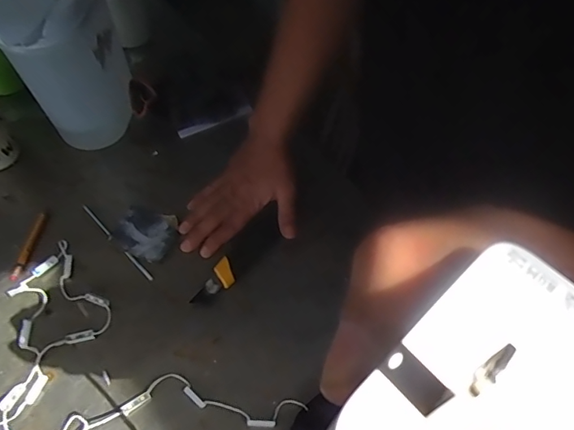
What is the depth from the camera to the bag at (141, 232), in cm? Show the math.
Opposite edges: (112, 235), (177, 235)
Physical span across the view ~ 7.7 cm
Apparent span = 177 - 112 = 65 px
Focal length ~ 450 px
Depth = focal length * physical span / apparent span = 450 * 7.7 / 65 = 53.3 cm
